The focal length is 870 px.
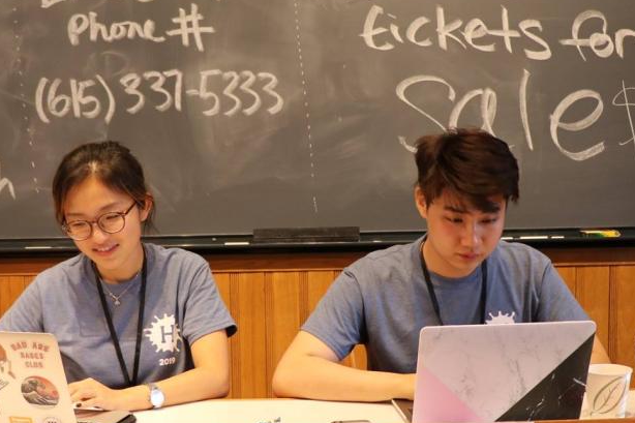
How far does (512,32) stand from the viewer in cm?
267

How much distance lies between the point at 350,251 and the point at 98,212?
1073 millimetres

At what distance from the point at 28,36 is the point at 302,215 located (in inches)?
39.0

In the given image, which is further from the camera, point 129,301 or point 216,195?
point 216,195

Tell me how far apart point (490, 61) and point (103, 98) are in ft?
3.82

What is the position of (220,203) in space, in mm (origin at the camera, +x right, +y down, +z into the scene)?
(-297, -25, 2644)

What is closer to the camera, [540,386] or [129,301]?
[540,386]

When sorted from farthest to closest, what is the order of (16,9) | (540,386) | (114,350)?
(16,9), (114,350), (540,386)

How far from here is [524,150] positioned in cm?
269

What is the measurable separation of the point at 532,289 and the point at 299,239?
907 mm

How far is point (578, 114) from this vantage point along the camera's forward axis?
269 cm

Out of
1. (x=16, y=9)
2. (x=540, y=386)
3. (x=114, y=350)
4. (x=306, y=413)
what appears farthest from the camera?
(x=16, y=9)

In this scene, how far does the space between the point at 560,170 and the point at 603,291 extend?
39 centimetres

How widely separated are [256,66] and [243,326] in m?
0.79

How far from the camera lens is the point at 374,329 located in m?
1.82

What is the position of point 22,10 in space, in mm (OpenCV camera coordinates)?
(-890, -605, 2572)

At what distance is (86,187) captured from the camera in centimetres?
173

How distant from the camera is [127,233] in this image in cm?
177

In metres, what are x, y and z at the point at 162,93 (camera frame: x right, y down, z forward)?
(-0.47, -0.36, 2.62)

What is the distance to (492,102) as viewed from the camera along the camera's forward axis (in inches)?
105

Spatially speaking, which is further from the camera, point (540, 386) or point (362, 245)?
point (362, 245)

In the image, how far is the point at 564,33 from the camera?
2682 mm

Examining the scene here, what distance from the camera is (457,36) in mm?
2655
